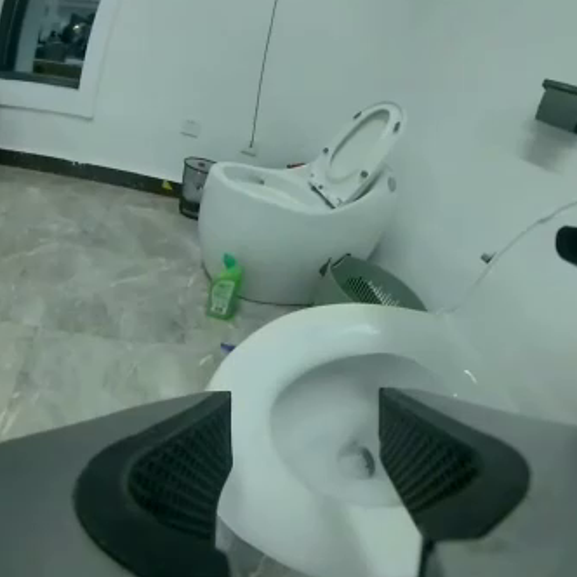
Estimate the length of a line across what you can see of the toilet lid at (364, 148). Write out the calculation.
True span ≈ 40.8 cm
Edge pixels: (321, 194), (401, 109)
Span in the image = √((401 - 321)² + (194 - 109)²) = 117 px
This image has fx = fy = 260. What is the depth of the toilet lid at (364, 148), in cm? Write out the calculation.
Depth = focal length × true span / span in the image = 260 × 40.8 / 117 = 90.7 cm
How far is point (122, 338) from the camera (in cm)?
60.7
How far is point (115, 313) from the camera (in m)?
0.65
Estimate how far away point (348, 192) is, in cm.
82.3
